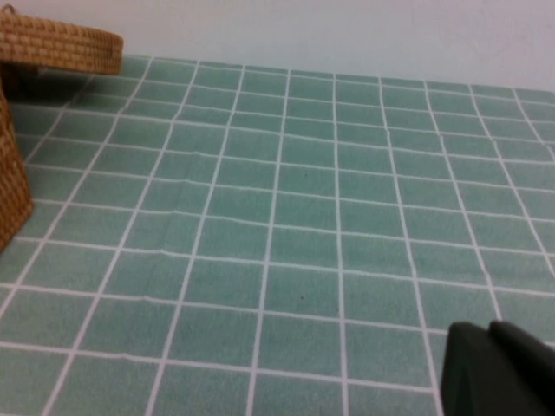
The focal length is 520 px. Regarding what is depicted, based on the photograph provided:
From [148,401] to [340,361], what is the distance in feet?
0.350

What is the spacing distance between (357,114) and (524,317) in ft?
0.829

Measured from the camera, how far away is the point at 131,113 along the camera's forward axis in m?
0.479

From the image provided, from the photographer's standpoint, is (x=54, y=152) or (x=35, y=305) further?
(x=54, y=152)

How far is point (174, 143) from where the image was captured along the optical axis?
0.449 m

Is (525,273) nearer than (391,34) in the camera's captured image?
Yes

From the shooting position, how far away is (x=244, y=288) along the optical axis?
0.334 meters

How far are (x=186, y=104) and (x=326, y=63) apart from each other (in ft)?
0.537

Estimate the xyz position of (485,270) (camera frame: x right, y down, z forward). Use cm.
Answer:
(14.5, 3.6, 36.9)

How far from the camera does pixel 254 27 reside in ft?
1.780

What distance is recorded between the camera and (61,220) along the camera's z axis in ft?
1.198

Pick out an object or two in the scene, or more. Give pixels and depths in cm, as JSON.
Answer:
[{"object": "lid", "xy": [60, 47], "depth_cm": 38.0}]

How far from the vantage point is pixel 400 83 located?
570 mm

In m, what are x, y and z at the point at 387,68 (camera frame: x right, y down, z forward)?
(0.119, -0.162, 0.566)

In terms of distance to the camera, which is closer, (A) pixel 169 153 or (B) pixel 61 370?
(B) pixel 61 370

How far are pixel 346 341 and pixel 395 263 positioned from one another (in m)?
0.078

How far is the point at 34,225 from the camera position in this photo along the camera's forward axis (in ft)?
1.178

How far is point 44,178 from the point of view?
0.398 metres
